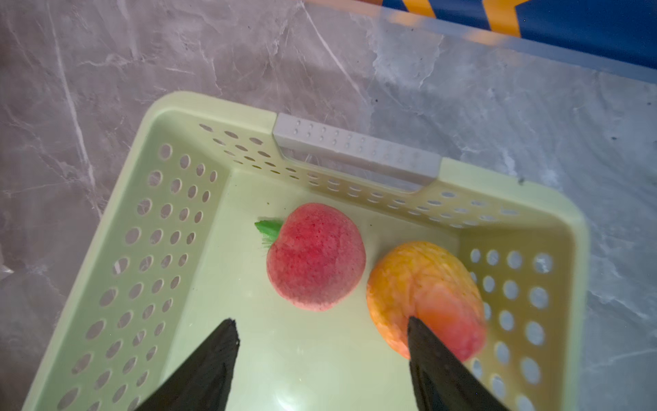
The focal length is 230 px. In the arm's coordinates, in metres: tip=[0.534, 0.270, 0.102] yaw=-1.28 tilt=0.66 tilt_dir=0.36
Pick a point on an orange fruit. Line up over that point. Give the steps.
Orange fruit: pixel (419, 285)
Going straight down, the gripper lands at: (325, 312)
Offset right in the picture ≈ 0.049 m
Offset up in the picture ≈ 0.016 m
Picture right, in the arm's axes = (cos(yaw), sin(yaw)) = (cos(-1.28), sin(-1.28)) = (0.287, -0.958)
Picture up, in the arm's axes = (-sin(yaw), cos(yaw)) = (0.958, 0.287)
Move = offset right × picture right + offset up × picture up = 0.049 × (0.287, -0.958) + 0.016 × (0.958, 0.287) = (0.029, -0.042) m
Target = tip + move = (0.534, 0.270) + (0.029, -0.042) = (0.563, 0.228) m
Length of the move = √(0.029² + (-0.042)²) = 0.051 m
Already lined up (within 0.02 m)? 0.051 ≥ 0.02, so no
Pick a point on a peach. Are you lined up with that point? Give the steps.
Peach: pixel (316, 256)
Going straight down, the gripper lands at: (325, 312)
Offset right in the picture ≈ -0.005 m
Offset up in the picture ≈ 0.029 m
Picture right, in the arm's axes = (cos(yaw), sin(yaw)) = (cos(-1.28), sin(-1.28)) = (0.287, -0.958)
Picture up, in the arm's axes = (-sin(yaw), cos(yaw)) = (0.958, 0.287)
Move = offset right × picture right + offset up × picture up = -0.005 × (0.287, -0.958) + 0.029 × (0.958, 0.287) = (0.026, 0.013) m
Target = tip + move = (0.534, 0.270) + (0.026, 0.013) = (0.560, 0.283) m
Length of the move = √(0.026² + 0.013²) = 0.029 m
Lined up (within 0.02 m)? 0.029 ≥ 0.02, so no
